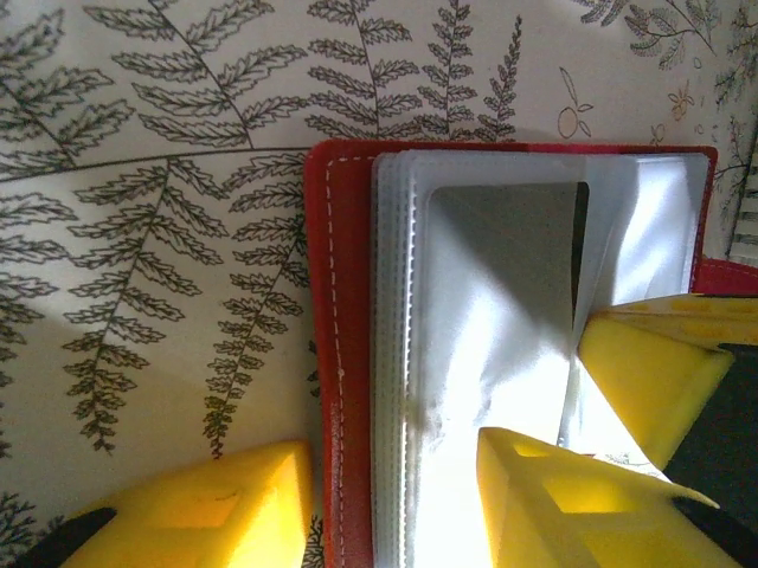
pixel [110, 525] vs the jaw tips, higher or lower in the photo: lower
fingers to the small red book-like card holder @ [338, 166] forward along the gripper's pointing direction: 12mm
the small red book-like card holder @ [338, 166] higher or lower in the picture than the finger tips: higher
